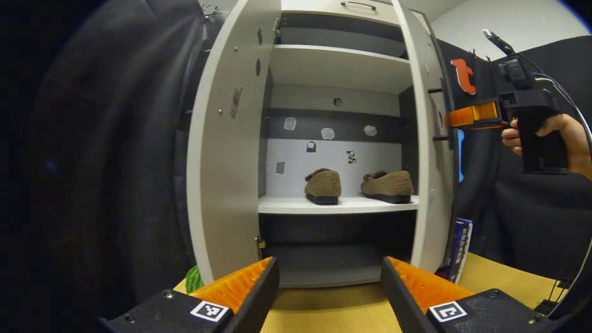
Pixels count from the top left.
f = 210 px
(1) Between the white shelf at 342,207 and the surface at 334,291, which is further from where the shot was taken? Tell me briefly.
Solution: The surface at 334,291 is deeper.
(2) Depth of the surface at 472,42 from the viewer? Tell me briefly.
Solution: Its depth is about 749 mm.
(3) Does the surface at 327,38 fall at a range of less than 300 mm from the camera?
Solution: no
(4) The surface at 336,248 vs the surface at 201,140, which is nearer the lens? Tell me briefly.
Solution: The surface at 201,140 is in front.
(5) Find the depth of the surface at 465,104. Tell me briefly.
Solution: That's 730 mm.
(6) For this image, determine the depth of the surface at 440,311. Tell me briefly.
Solution: I'd say 50 mm.
